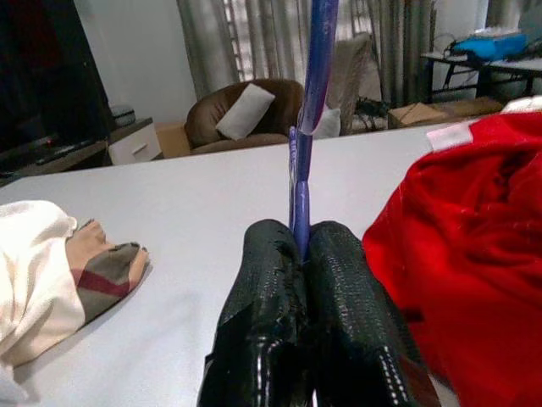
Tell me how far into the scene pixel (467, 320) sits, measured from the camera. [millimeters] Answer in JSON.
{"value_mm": 176}

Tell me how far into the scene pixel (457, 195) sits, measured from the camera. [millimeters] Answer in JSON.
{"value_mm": 245}

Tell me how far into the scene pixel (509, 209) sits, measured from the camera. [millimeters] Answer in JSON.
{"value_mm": 217}

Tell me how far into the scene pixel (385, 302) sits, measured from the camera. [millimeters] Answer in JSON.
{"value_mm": 65}

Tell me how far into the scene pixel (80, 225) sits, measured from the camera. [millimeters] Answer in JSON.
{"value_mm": 538}

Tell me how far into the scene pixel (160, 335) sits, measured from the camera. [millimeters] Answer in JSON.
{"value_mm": 291}

